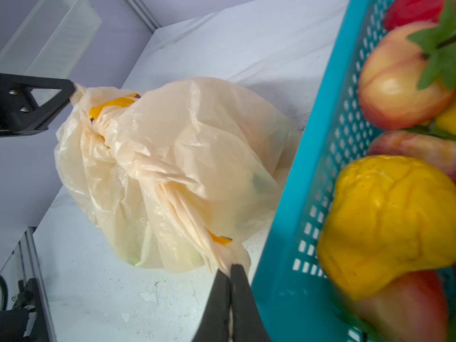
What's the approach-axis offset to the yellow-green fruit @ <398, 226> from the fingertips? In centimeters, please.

1.0

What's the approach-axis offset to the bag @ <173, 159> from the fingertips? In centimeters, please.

5.6

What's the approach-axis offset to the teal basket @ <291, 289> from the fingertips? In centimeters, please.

0.7

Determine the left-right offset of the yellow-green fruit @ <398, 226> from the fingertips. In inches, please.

3.4 right

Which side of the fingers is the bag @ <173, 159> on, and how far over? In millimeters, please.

35 left

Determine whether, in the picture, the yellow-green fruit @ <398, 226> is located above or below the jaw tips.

above

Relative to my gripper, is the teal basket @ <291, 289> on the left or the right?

right

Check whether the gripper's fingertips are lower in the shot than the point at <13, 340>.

no

